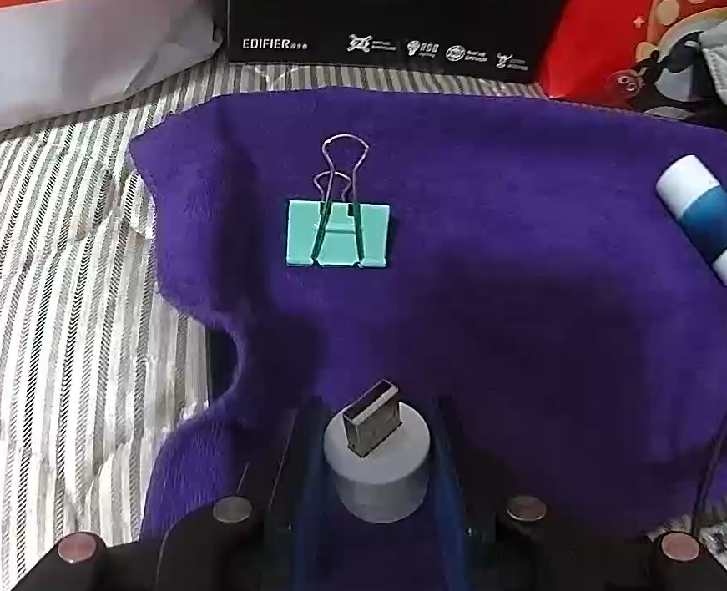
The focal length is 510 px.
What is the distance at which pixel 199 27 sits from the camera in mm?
255

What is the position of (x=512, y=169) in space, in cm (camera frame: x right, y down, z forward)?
(8.0, -6.7, 26.0)

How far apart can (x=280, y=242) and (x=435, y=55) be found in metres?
0.178

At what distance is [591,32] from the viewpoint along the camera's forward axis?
0.278 metres

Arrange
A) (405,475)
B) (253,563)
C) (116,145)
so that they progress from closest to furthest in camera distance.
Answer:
(253,563)
(405,475)
(116,145)

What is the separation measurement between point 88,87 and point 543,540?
0.893ft

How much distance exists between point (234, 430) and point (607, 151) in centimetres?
25.4

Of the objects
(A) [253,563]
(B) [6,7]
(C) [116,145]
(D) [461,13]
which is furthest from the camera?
(D) [461,13]

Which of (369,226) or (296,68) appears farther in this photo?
(296,68)

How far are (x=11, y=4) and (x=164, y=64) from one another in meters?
0.103

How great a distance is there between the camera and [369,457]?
103 mm

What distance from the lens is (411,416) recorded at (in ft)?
0.360

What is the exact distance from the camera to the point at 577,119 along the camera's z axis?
25.6cm

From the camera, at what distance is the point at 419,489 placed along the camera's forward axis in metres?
0.108

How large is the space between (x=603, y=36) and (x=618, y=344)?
0.206m

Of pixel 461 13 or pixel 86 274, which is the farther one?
pixel 461 13

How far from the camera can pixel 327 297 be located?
203 millimetres

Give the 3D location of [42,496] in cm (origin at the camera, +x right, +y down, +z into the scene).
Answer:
(-11.6, 7.3, 14.9)

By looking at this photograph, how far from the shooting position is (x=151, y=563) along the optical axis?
68mm

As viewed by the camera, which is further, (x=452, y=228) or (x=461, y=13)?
(x=461, y=13)

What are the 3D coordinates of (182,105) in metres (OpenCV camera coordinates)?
(-0.103, -0.106, 0.262)

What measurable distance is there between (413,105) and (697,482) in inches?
8.66

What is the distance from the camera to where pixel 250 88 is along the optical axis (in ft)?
0.911
